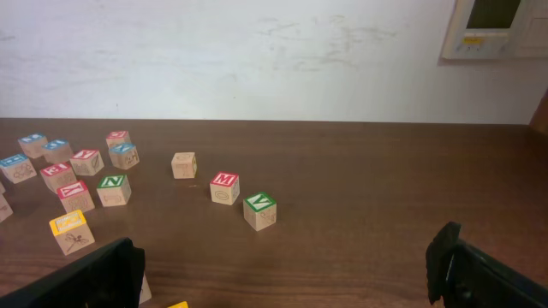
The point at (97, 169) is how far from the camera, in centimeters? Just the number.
44.0
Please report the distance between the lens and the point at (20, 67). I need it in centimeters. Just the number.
57.5
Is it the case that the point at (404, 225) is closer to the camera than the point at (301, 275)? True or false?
false
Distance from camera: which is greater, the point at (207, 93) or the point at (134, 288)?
point at (207, 93)
